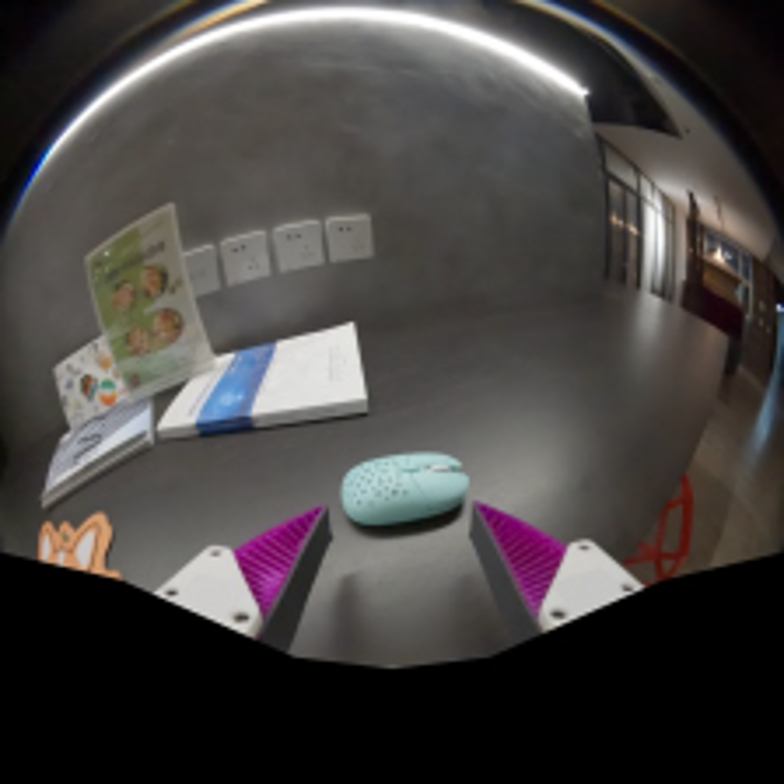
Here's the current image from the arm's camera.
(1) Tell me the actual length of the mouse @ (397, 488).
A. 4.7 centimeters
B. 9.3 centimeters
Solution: B
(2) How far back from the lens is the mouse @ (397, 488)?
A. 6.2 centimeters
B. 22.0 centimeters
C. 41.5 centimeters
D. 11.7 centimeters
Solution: B
